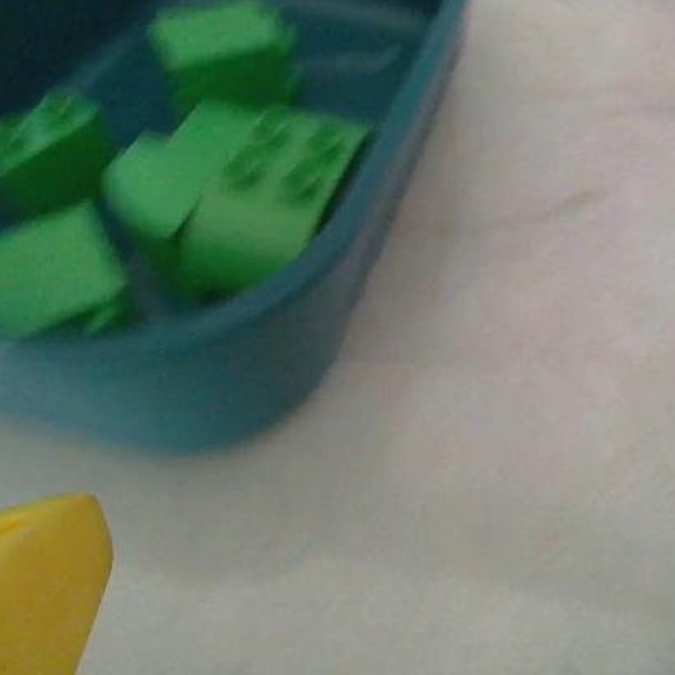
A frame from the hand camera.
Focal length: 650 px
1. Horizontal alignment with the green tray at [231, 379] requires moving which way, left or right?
left
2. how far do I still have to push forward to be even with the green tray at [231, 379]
0.036 m
